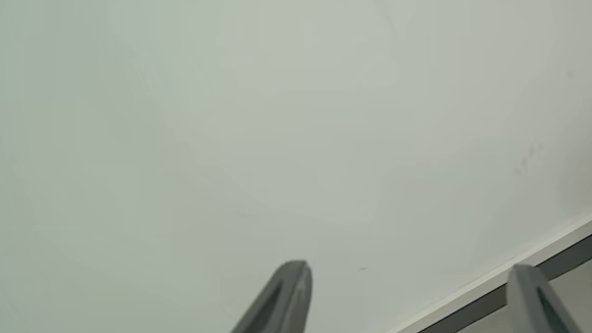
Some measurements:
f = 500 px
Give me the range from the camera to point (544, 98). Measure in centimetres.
approx. 60.9 cm
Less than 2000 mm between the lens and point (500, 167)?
yes
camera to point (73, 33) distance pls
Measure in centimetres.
approx. 67.5 cm
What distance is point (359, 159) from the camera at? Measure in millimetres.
approx. 683 mm
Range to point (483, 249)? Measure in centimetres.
approx. 71.0 cm
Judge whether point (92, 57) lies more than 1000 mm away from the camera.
no
